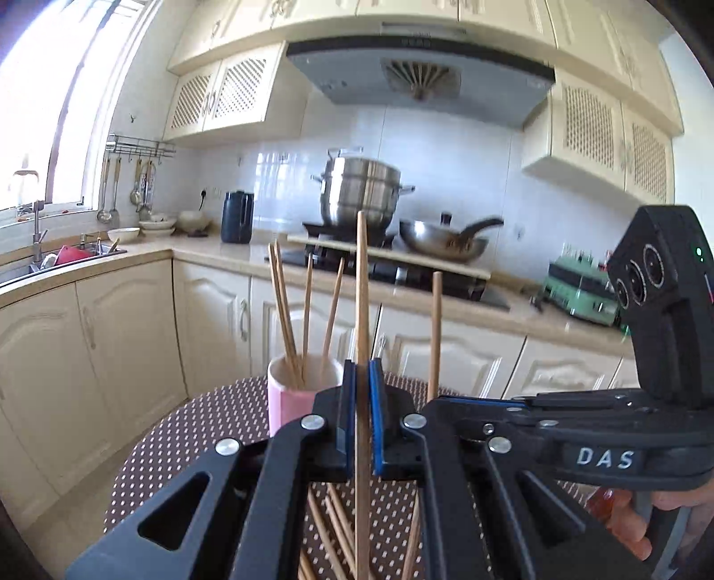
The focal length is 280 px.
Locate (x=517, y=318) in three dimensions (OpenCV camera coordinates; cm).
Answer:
(41.8, 5.1, 63.8)

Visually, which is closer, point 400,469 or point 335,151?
point 400,469

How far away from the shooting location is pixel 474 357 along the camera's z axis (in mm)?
676

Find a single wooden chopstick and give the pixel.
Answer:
(363, 312)

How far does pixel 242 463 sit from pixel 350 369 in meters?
0.060

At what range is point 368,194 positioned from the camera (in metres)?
0.849

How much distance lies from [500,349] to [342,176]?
707 millimetres

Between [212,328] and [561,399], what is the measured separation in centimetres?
101.2

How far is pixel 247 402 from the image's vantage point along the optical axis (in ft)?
1.138

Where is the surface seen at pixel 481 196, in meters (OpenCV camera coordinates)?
(0.539, -0.453, 1.066)

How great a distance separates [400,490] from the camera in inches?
9.73

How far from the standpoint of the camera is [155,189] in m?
1.134

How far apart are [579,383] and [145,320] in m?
1.474

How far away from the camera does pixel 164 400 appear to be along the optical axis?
0.905 meters

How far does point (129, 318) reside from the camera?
27.62 inches

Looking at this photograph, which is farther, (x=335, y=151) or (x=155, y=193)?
(x=155, y=193)

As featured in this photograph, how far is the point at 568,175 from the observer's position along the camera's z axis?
30.43 inches

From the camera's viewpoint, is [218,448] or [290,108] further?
[290,108]
